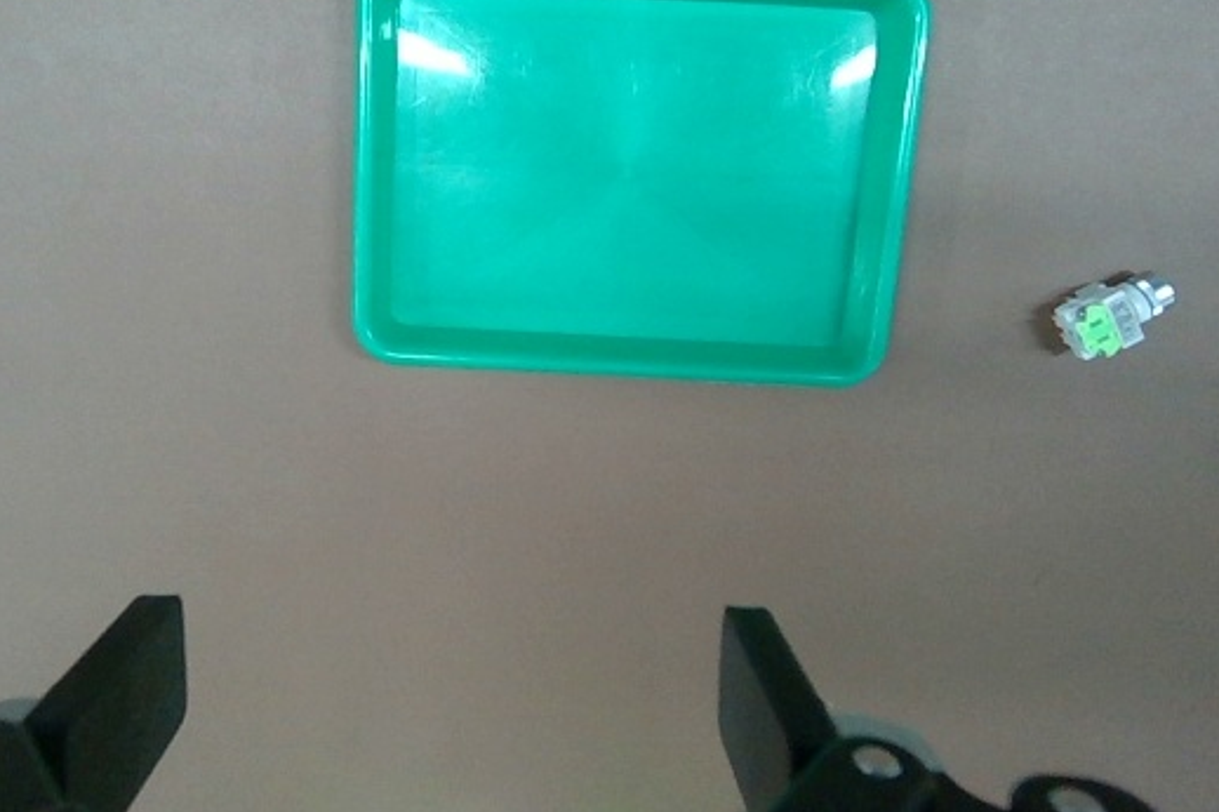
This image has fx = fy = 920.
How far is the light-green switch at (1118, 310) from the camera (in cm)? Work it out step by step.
Actual size ≈ 7.1 cm
Edge pixels: (1063, 338), (1170, 284)
Size in pixels = √((1170 - 1063)² + (338 - 284)²) = 120 px
Distance = focal length · actual size / size in pixels = 920 · 7.1 / 120 = 54.4 cm
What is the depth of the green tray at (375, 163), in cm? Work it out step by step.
Actual size ≈ 33.7 cm
Edge pixels: (357, 152), (912, 180)
Size in pixels = √((912 - 357)² + (180 - 152)²) = 556 px
Distance = focal length · actual size / size in pixels = 920 · 33.7 / 556 = 55.8 cm
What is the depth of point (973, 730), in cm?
66.1
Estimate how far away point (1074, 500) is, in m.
0.62
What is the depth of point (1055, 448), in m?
0.61
